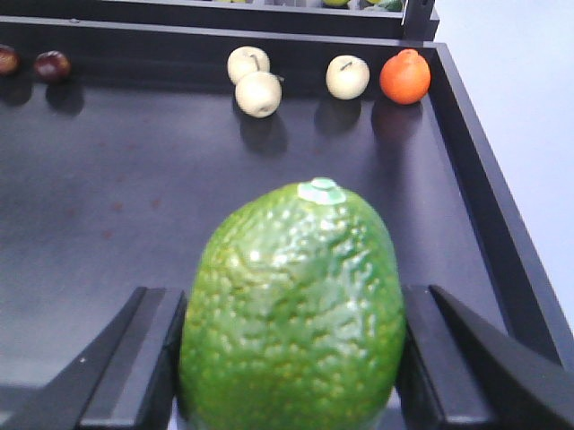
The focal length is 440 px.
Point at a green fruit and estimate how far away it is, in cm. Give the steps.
Pixel: (293, 327)
Opposite edges: (189, 304), (403, 304)
Apparent size = 403 - 189 = 214 px
True size ≈ 4.9 cm
Distance from the camera = focal length × true size / apparent size = 440 × 4.9 / 214 = 10.1 cm
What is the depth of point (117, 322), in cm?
9.8
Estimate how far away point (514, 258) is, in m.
0.552
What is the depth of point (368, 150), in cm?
77.7
